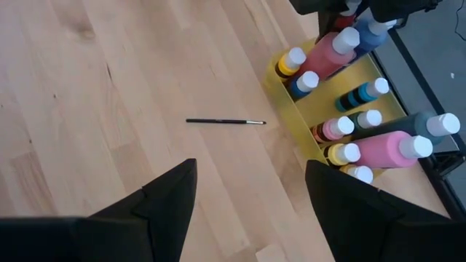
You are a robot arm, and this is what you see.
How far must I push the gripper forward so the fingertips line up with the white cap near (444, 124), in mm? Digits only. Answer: 192
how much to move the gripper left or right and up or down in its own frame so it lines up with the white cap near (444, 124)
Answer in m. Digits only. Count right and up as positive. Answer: +0.265, -0.046
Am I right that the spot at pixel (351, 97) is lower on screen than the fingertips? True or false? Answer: False.
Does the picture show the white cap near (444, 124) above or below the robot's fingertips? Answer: Above.
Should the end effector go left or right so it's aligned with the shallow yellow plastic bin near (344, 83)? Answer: right
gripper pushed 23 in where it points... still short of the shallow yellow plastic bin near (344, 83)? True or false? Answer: False.
